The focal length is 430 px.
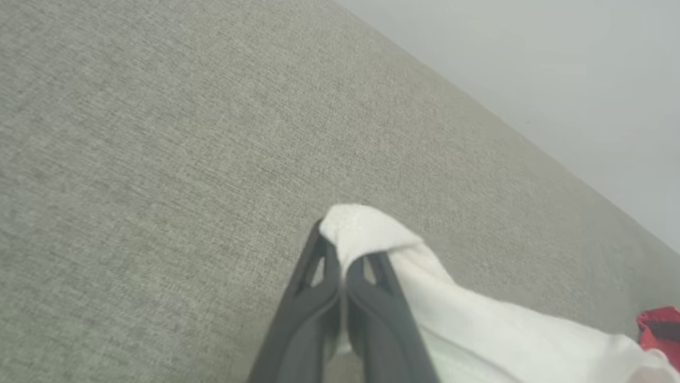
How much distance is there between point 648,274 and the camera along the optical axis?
37.7 centimetres

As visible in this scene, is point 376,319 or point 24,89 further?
point 24,89

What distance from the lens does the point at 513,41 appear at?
1.852ft

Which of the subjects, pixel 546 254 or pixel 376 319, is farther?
pixel 546 254

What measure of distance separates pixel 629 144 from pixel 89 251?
72.4 cm

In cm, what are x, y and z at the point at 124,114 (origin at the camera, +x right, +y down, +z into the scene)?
(-8.7, -3.1, 17.9)

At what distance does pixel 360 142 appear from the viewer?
25.3 centimetres

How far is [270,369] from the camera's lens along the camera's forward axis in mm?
65

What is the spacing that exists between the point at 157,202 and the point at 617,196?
75.3cm

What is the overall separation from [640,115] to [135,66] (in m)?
0.668

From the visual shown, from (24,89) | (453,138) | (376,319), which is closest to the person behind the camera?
(376,319)

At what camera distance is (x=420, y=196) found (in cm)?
25.3

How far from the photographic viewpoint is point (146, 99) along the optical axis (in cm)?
18.9

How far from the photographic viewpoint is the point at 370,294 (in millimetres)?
81

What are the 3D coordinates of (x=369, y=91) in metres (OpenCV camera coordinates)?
(0.020, -0.070, 0.299)

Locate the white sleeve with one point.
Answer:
(501, 335)

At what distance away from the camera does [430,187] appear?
10.39 inches

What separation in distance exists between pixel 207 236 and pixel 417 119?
194 mm
